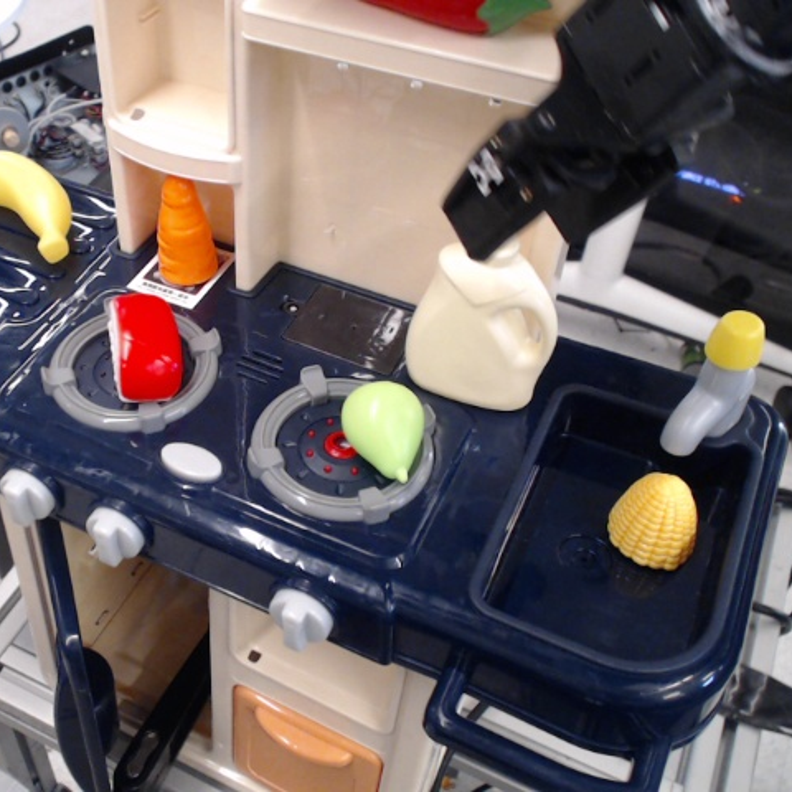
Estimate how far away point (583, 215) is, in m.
0.384
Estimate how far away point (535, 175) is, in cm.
31.4
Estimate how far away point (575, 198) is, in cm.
38.5
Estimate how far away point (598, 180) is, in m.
0.375
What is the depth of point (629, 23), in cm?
30.5
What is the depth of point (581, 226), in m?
0.386
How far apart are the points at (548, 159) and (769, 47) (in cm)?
6.6
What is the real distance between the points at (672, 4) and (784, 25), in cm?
3.3
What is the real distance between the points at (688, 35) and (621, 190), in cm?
8.3
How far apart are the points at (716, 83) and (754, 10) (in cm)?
2.6
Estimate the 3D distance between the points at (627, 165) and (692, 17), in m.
0.079
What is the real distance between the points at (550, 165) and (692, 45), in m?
0.051
